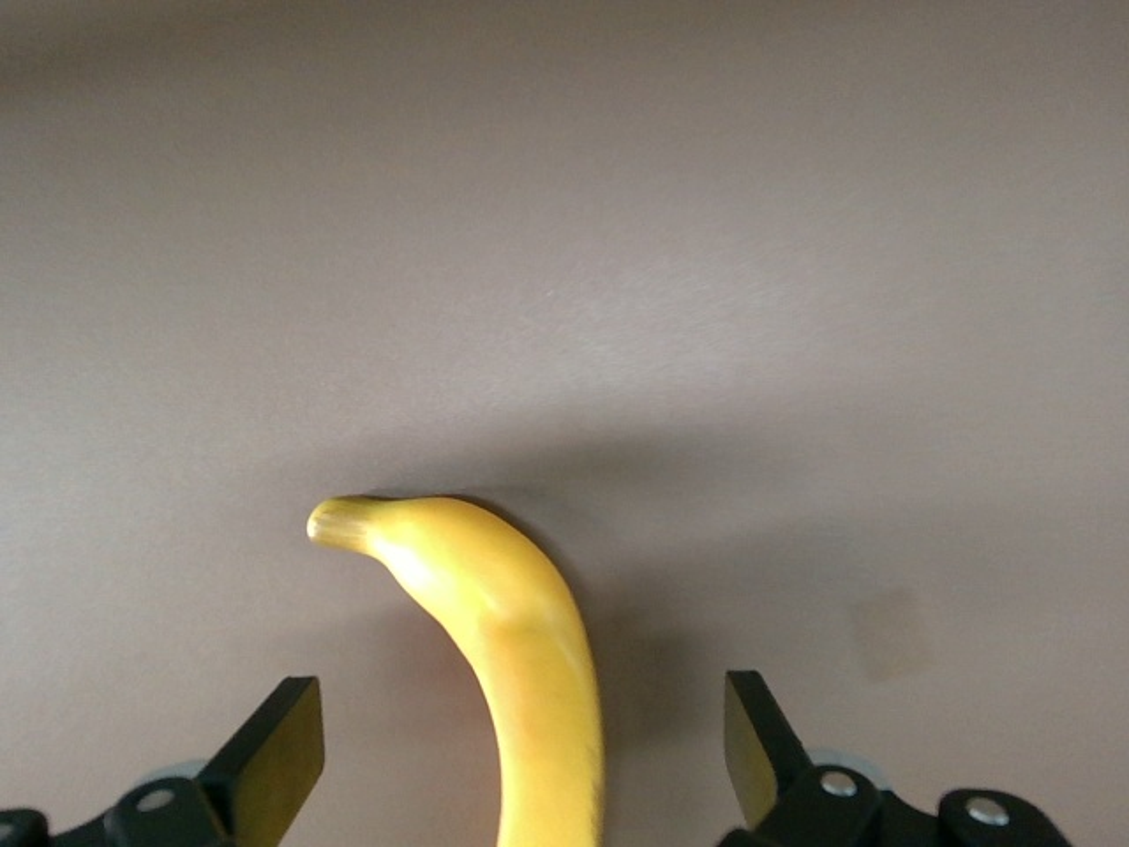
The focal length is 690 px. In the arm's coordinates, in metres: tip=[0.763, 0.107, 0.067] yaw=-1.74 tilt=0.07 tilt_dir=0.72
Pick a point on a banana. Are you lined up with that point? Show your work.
Banana: at (523, 662)
Where the gripper would land: (545, 625)
Error right in the image ≈ -0.006 m
Error up in the image ≈ -0.010 m
Image right, in the arm's axes = (cos(yaw), sin(yaw)) = (cos(-1.74), sin(-1.74)) = (-0.168, -0.986)
Image up, in the arm's axes = (-sin(yaw), cos(yaw)) = (0.986, -0.168)
Move = error right × image right + error up × image up = -0.006 × (-0.168, -0.986) + (-0.010) × (0.986, -0.168) = (-0.009, 0.008) m
New position = tip + move = (0.763, 0.107) + (-0.009, 0.008) = (0.754, 0.115) m
Length of the move = √((-0.009)² + 0.008²) = 0.012 m
Lined up (within 0.02 m)? 0.012 < 0.02, so yes
